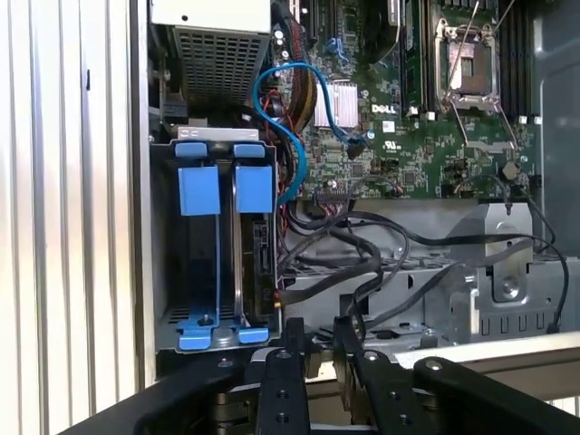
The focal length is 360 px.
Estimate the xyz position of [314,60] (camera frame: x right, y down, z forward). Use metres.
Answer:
(0.024, -0.159, 0.351)

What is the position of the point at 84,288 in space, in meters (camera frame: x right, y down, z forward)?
(-0.182, 0.059, 0.316)

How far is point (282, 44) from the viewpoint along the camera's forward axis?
0.958 ft

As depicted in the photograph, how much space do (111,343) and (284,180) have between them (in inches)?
8.48

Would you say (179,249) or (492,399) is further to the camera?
(179,249)

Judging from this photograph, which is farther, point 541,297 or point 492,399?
point 541,297

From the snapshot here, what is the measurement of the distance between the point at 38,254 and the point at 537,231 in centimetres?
50.7

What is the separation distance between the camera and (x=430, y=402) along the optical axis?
98 millimetres

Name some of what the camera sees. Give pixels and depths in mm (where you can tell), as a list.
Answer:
- disk (261, 254): 208 mm
- blue cable (257, 93)

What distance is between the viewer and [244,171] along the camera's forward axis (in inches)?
7.91

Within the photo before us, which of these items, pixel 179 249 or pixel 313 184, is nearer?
pixel 179 249

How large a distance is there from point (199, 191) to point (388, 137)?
9.54 inches

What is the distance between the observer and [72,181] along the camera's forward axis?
316 mm

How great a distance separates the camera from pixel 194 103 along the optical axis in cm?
30.3

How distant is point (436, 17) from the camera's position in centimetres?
38.2

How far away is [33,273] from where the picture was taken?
12.06 inches

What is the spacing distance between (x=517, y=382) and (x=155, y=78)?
0.293 meters

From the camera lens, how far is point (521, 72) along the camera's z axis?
404mm
